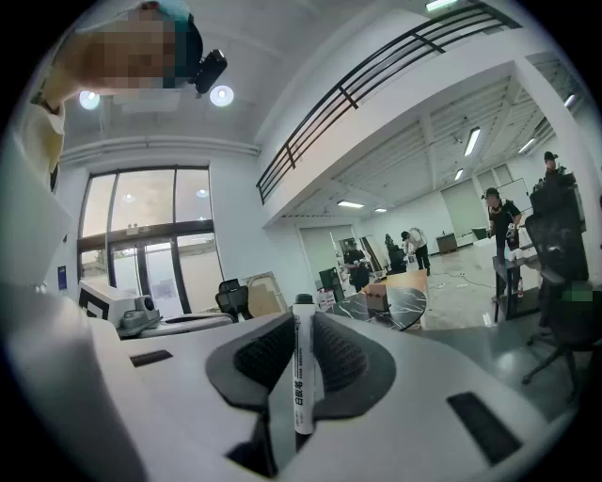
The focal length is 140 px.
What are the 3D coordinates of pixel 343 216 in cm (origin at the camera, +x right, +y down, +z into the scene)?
(194.2, -114.0, 646.2)

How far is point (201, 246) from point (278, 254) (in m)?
2.095

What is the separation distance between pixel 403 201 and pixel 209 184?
25.084ft

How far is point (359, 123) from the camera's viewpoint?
1.567 metres

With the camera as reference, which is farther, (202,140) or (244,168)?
(244,168)

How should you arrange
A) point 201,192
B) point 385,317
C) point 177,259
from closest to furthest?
point 385,317 < point 177,259 < point 201,192

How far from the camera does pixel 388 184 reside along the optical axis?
4.009 m

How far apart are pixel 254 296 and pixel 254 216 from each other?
2.149 m

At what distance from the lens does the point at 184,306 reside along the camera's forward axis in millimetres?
2526

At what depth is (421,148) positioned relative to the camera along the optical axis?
2360mm

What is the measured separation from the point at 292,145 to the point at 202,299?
4132 mm

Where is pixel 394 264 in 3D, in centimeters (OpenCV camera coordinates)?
(307.7, 79.3, 422.7)

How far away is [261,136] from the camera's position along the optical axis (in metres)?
3.760

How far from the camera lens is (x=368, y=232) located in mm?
7253

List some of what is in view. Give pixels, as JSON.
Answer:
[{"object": "marker", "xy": [303, 372]}]

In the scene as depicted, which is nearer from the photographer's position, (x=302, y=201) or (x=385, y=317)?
(x=385, y=317)

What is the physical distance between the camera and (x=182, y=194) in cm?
313.6

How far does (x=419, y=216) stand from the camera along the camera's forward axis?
516.2 cm
